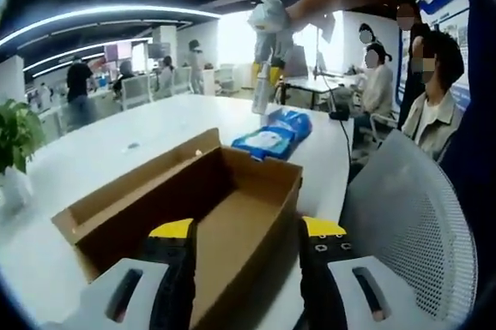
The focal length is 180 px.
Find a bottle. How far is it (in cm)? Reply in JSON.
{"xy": [262, 93], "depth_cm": 39.6}
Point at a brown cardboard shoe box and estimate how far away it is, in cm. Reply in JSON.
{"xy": [240, 198], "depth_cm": 32.1}
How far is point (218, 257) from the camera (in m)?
0.21
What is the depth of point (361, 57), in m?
3.41
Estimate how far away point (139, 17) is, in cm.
369.2
